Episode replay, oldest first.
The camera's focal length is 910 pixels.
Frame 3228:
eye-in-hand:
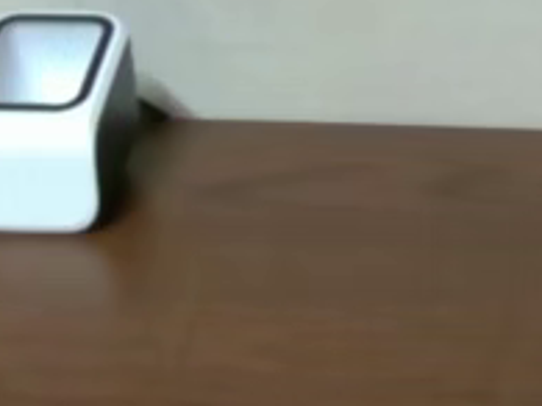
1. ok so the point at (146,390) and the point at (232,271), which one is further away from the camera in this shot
Looks like the point at (232,271).
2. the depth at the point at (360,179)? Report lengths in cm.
It's 55.0 cm away.
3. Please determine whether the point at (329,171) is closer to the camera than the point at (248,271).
no
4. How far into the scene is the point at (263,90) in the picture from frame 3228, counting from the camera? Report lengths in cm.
About 62.8 cm from the camera.
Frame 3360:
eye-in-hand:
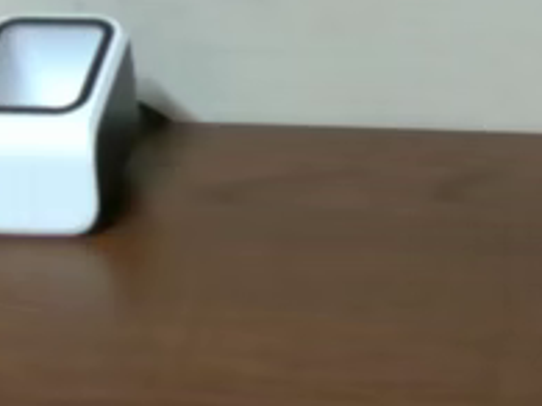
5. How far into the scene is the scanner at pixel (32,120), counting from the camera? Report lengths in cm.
The scanner at pixel (32,120) sits about 49.2 cm away.
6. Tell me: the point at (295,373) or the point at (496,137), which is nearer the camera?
The point at (295,373), it seems.
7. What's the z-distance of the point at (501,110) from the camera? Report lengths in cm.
Approximately 60.0 cm.
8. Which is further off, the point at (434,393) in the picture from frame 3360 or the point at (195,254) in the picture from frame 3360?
the point at (195,254) in the picture from frame 3360
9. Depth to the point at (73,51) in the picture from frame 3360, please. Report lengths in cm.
I'd say 53.5 cm.
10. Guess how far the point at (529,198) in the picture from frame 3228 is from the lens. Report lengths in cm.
It's 51.6 cm away.
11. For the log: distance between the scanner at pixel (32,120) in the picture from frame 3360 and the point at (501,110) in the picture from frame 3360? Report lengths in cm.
Around 29.9 cm, point to point.
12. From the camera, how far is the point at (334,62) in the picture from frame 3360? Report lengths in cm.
Somewhere near 60.8 cm.
